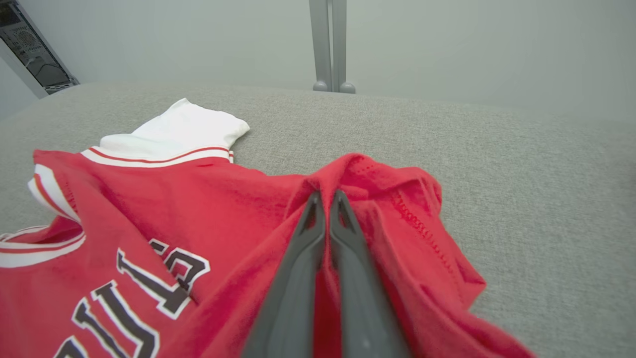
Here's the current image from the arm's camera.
Relative to the camera, the point at (146, 73) sits at a depth of 76.6 cm.
The point at (494, 19) appears at a camera distance of 43.0 cm.
The camera sees the point at (97, 65) at a depth of 80.4 cm.
Relative to the point at (99, 297), the point at (92, 140) is further back by 14.7 cm.
The photo places the point at (55, 294) at a depth of 13.9 cm.
In camera coordinates, the point at (517, 29) has a depth of 42.9 cm.
The point at (55, 294) and the point at (494, 19) sit about 66.8 cm from each other.
